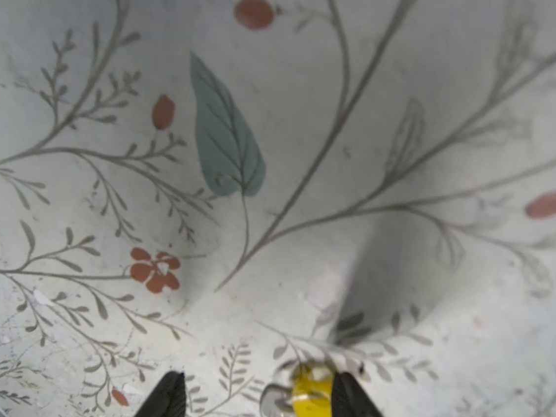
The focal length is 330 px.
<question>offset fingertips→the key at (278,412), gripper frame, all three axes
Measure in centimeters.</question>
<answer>Right by 0.8 cm, down by 3.5 cm and forward by 1.6 cm.</answer>
